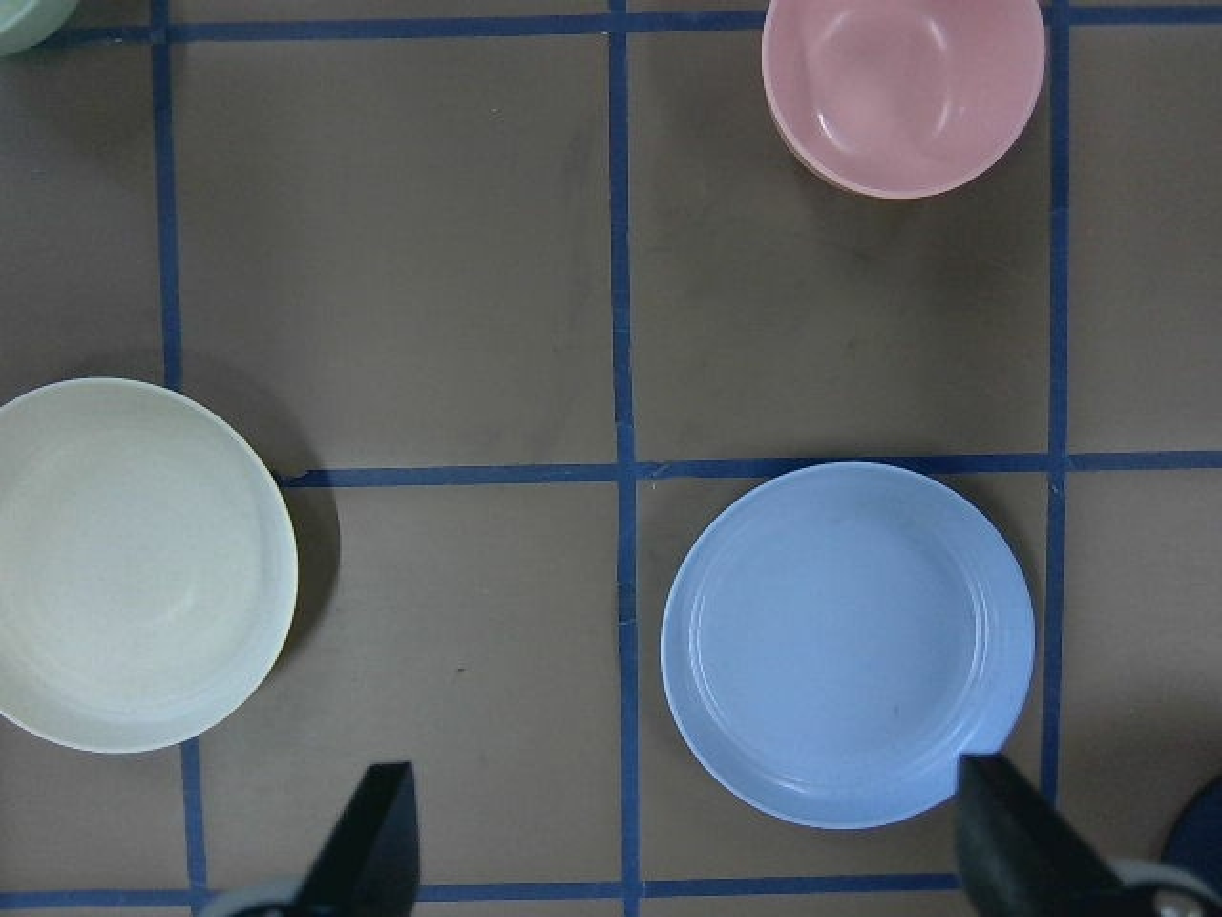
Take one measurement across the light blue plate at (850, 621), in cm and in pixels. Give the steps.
Physical size: about 20.3 cm
Edges: (714, 776), (979, 511)
Apparent size = sqrt((979 - 714)^2 + (776 - 511)^2) = 375 px
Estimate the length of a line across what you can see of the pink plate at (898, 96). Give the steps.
Physical size: about 13.0 cm
Edges: (768, 99), (1035, 99)
Apparent size = 1035 - 768 = 267 px
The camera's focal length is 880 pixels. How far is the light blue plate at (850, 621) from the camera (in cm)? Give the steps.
Depth = focal length * physical size / apparent size = 880 * 20.3 / 375 = 47.6 cm
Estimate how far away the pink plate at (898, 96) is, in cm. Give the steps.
Depth = focal length * physical size / apparent size = 880 * 13.0 / 267 = 42.8 cm
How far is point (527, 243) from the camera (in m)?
0.48
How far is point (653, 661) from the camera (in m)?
0.50
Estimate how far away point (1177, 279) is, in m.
0.48
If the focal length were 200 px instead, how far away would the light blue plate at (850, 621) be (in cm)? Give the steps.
Depth = focal length * physical size / apparent size = 200 * 20.3 / 375 = 10.8 cm
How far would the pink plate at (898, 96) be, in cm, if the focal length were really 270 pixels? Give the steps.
Depth = focal length * physical size / apparent size = 270 * 13.0 / 267 = 13.1 cm
